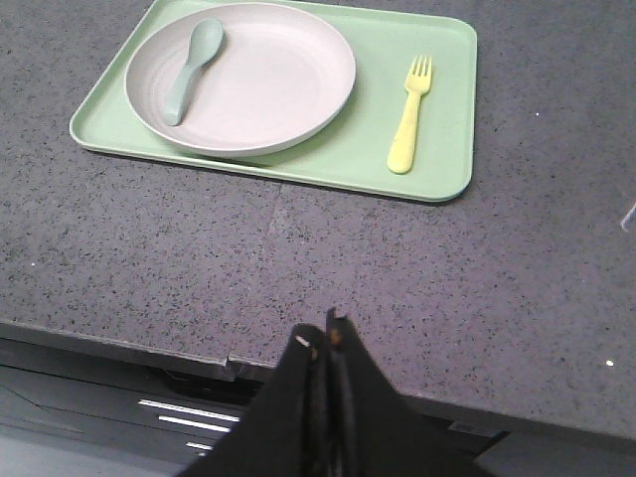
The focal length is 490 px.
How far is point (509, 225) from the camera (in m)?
0.408
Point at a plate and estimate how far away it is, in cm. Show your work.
Location: (279, 79)
Endpoints: (125, 92), (355, 67)
Size in pixels = √((355 − 125)² + (92 − 67)²) = 231 px
Actual size ≈ 22.2 cm
Distance from the camera = focal length × actual size / size in pixels = 490 × 22.2 / 231 = 47.1 cm
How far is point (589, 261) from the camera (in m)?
0.387
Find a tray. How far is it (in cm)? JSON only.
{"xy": [345, 156], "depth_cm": 45.4}
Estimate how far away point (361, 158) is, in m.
0.452
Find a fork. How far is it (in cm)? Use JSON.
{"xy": [420, 72], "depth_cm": 51.9}
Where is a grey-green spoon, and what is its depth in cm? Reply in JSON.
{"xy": [206, 37], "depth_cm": 53.3}
